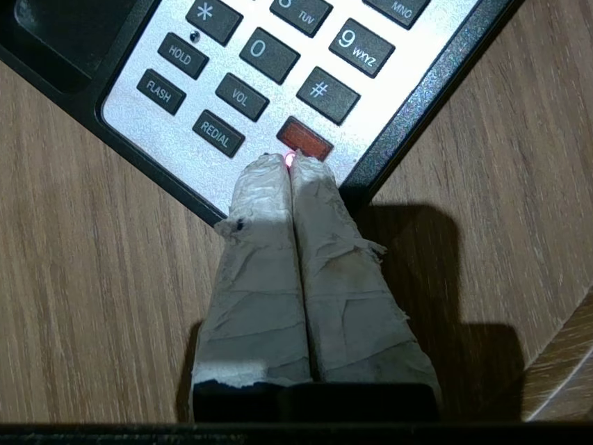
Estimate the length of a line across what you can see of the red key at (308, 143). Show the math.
True span ≈ 1.5 cm
Edge pixels: (283, 126), (326, 156)
Span in pixels = sqrt((326 - 283)^2 + (156 - 126)^2) = 52 px
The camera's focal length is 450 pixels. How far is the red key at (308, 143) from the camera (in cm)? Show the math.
Depth = focal length * true span / span in pixels = 450 * 1.5 / 52 = 13.0 cm
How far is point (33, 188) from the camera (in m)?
0.18
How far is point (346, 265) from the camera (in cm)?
8.3
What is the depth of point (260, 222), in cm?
9.2
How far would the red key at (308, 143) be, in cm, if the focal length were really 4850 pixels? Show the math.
Depth = focal length * true span / span in pixels = 4850 * 1.5 / 52 = 139.9 cm
